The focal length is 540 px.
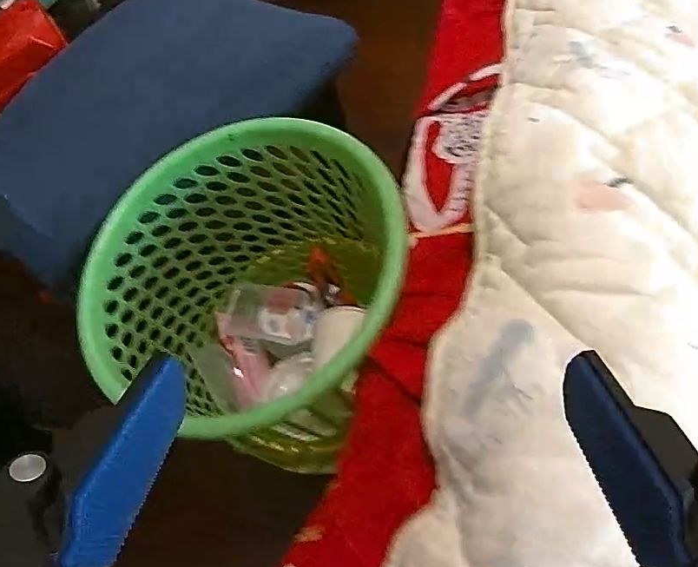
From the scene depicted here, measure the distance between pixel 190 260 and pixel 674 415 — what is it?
446 mm

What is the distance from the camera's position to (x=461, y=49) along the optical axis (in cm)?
46.9

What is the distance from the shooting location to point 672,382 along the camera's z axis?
0.18 m

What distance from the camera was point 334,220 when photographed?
511 millimetres

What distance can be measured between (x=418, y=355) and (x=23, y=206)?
1.293 feet

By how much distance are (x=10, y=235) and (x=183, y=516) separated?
28.11 inches

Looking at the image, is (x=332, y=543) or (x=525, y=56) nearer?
(x=332, y=543)

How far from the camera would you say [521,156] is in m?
0.28

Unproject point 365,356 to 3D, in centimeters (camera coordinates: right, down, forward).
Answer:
(1.0, 4.5, 32.6)

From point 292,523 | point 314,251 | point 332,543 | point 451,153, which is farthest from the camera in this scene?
point 292,523

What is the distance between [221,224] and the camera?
522 mm

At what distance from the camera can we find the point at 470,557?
0.19 metres

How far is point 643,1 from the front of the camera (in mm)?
336

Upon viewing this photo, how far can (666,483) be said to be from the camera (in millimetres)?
68

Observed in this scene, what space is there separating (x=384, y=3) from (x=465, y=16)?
95.1 cm

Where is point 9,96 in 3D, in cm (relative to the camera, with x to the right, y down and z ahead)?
(-55.3, -28.0, 69.7)

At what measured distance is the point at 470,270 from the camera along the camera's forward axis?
31.7 centimetres

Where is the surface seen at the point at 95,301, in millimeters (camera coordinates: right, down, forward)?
(-206, 19, 400)

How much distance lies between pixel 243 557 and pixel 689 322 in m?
0.69

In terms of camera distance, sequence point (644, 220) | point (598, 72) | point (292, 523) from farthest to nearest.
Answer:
point (292, 523) → point (598, 72) → point (644, 220)

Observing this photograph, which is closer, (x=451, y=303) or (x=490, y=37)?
(x=451, y=303)

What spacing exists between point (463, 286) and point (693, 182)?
0.15m

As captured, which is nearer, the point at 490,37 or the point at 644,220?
the point at 644,220
